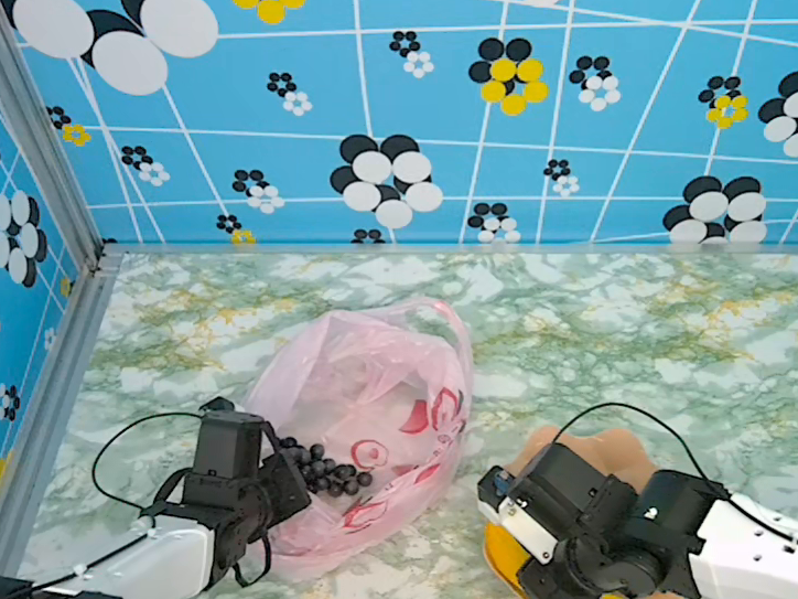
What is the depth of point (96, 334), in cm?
113.3
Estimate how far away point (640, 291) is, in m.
1.177
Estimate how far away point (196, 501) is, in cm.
72.9
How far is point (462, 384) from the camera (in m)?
0.968
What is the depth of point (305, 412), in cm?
103.8
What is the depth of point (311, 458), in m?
0.961
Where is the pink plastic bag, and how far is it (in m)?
(385, 388), 1.051 m
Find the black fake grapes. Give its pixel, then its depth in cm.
(322, 474), 95.1 cm
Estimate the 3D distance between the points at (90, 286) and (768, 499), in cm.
98.9
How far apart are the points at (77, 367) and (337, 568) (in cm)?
47.9
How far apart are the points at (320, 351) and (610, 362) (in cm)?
39.7
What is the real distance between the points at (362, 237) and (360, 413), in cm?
33.6
